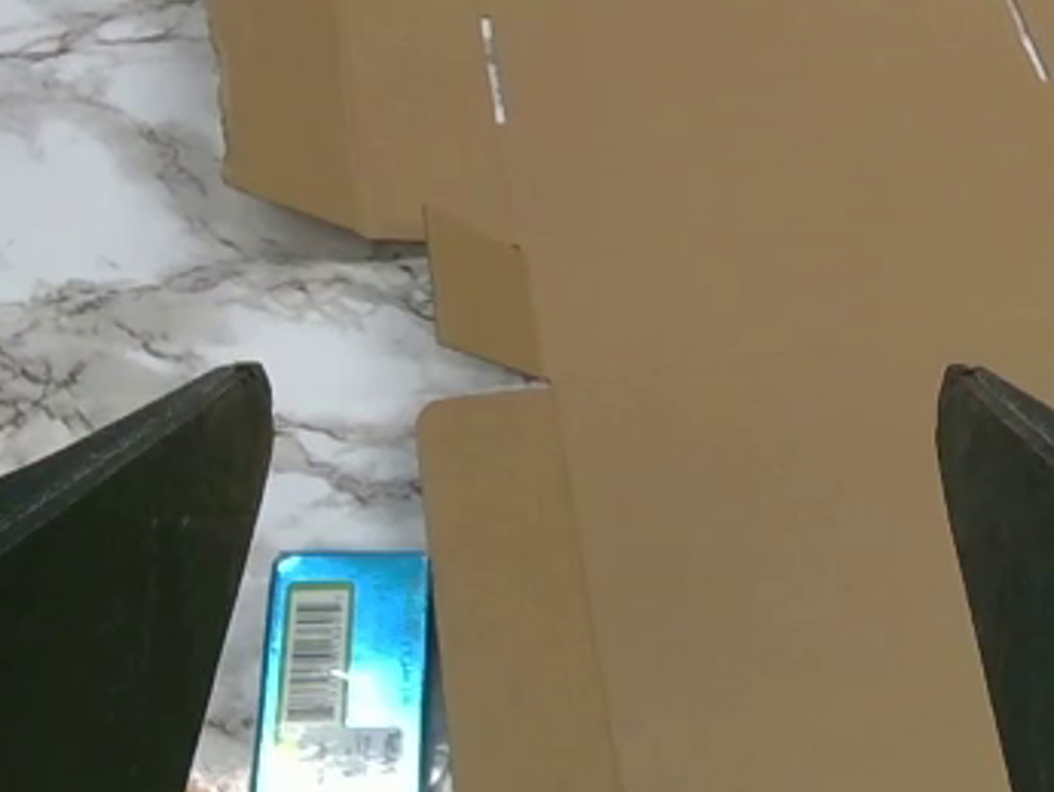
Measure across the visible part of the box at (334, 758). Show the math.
Actual size ≈ 4.8 cm
Opposite edges: (256, 753), (424, 764)
Size in the image = √((424 - 256)² + (764 - 753)²) = 168 px
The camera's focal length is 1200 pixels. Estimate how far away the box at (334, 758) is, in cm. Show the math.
Distance = focal length · actual size / size in the image = 1200 · 4.8 / 168 = 34.3 cm
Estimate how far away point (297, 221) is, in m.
0.477
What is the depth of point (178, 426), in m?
0.122
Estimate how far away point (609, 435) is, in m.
0.447
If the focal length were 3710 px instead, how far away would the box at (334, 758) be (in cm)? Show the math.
Distance = focal length · actual size / size in the image = 3710 · 4.8 / 168 = 106.0 cm
